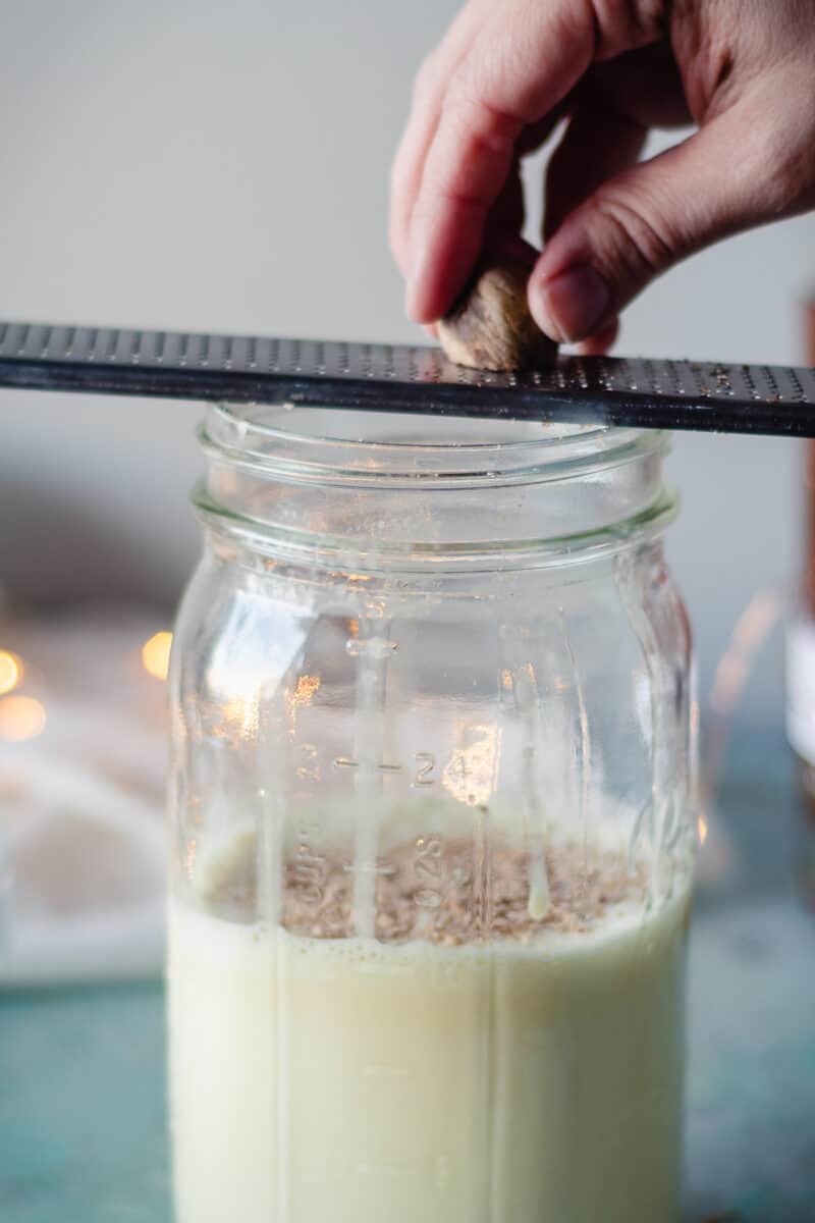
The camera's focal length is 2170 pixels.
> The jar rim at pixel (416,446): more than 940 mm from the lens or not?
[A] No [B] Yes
[A] No
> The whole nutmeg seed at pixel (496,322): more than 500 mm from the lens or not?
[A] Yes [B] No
[B] No
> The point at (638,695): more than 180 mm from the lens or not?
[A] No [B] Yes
[B] Yes
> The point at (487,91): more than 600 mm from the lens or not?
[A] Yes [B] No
[B] No
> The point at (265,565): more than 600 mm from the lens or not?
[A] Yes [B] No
[B] No
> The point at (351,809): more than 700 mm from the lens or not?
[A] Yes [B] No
[B] No
